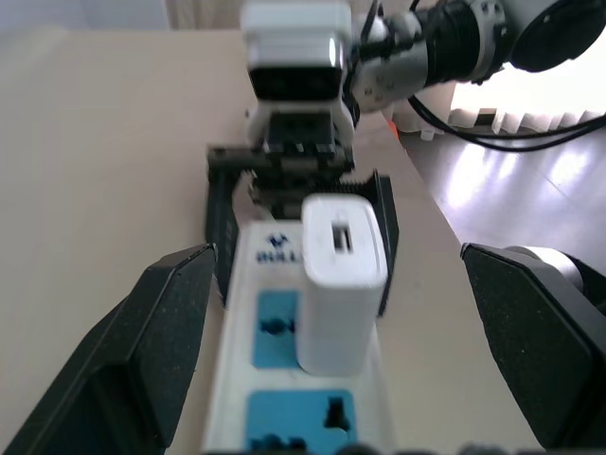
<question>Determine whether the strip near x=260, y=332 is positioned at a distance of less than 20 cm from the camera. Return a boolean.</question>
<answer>True</answer>
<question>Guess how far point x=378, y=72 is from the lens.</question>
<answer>27.0 cm</answer>
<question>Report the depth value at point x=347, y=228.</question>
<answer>13.0 cm</answer>
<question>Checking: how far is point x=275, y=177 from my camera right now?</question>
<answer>21.1 cm</answer>
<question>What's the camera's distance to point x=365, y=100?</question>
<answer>28.6 cm</answer>
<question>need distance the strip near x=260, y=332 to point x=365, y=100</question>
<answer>20.4 cm</answer>
